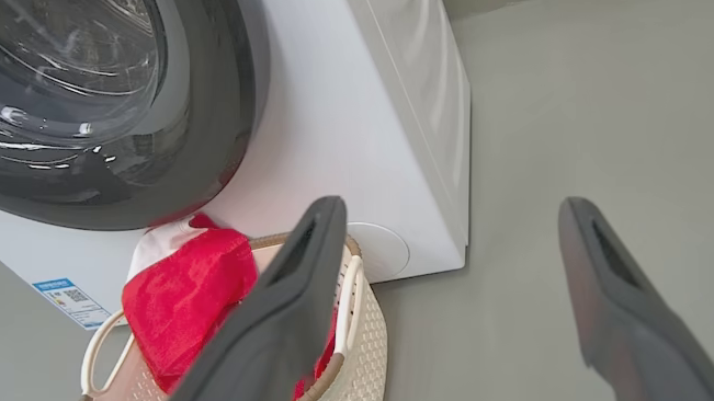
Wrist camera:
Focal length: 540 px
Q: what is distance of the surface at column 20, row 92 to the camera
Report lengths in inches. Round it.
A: about 24 in
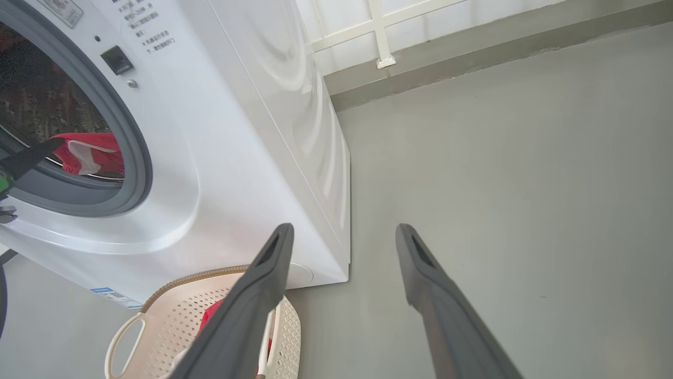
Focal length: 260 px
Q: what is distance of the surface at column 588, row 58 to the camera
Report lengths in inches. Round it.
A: about 29 in
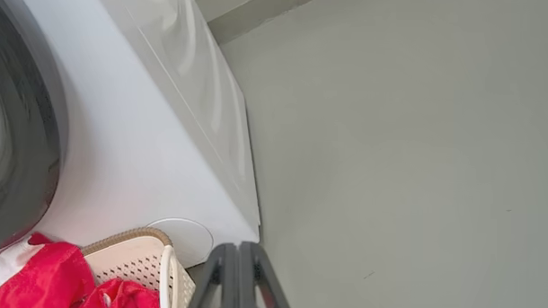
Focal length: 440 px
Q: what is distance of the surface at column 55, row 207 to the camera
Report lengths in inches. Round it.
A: about 21 in
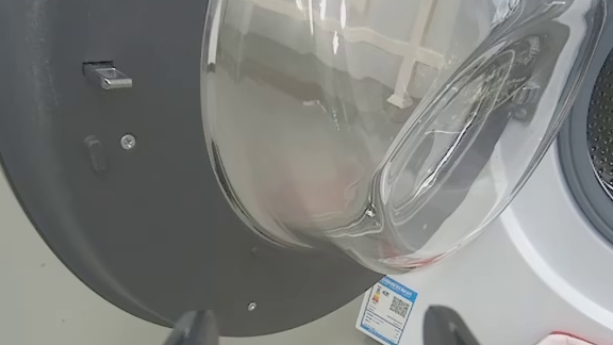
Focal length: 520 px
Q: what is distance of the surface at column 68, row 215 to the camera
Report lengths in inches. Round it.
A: about 10 in
